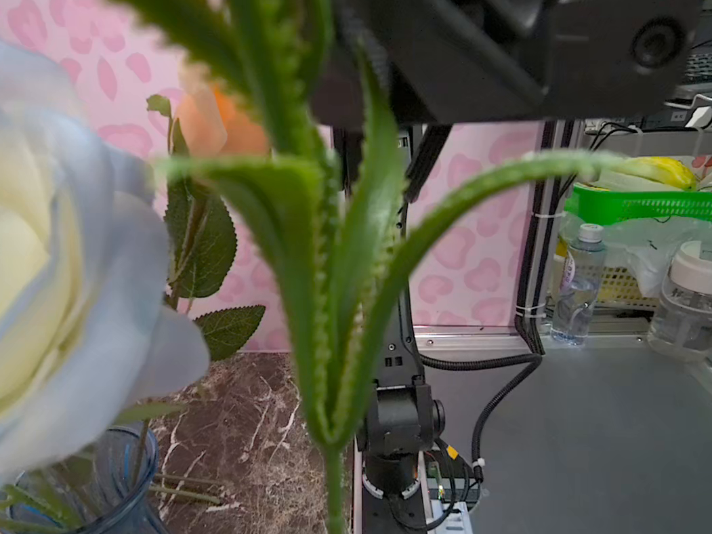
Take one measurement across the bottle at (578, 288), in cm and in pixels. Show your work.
Actual size ≈ 18.6 cm
Opposite edges: (567, 343), (593, 223)
Apparent size = √((593 − 567)² + (343 − 223)²) = 123 px
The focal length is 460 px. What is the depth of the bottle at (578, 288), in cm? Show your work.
Distance = focal length × actual size / apparent size = 460 × 18.6 / 123 = 69.6 cm
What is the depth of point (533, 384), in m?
0.682
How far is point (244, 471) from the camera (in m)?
0.580
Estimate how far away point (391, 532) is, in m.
0.488
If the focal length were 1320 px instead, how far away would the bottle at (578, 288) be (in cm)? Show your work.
Distance = focal length × actual size / apparent size = 1320 × 18.6 / 123 = 199.6 cm
